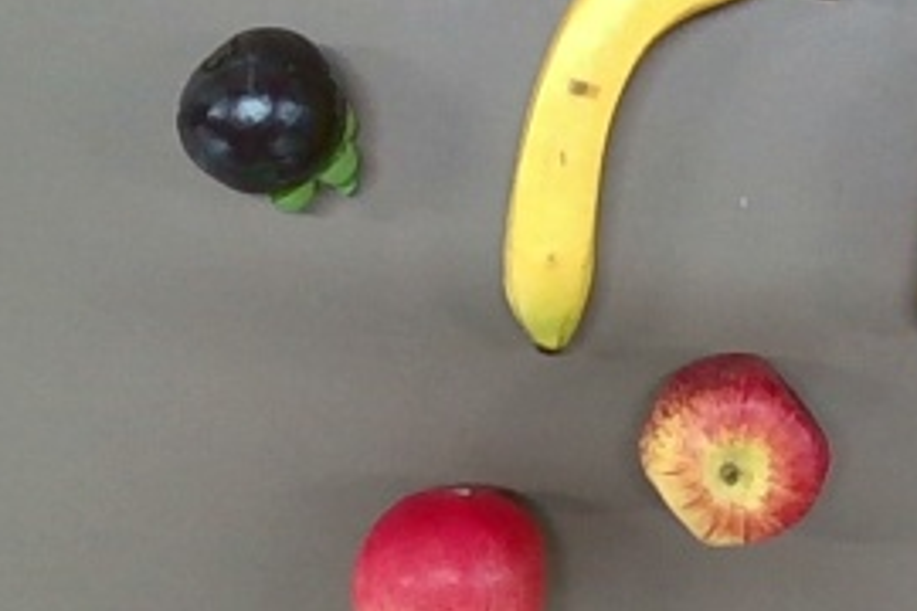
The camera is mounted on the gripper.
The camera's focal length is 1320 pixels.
Left/right direction to push the plain red round fruit at [453, 588] to the dark purple fruit at [266, 113]: left.
The plain red round fruit at [453, 588] is the target; the vertical direction the dark purple fruit at [266, 113] needs to travel in the image is down.
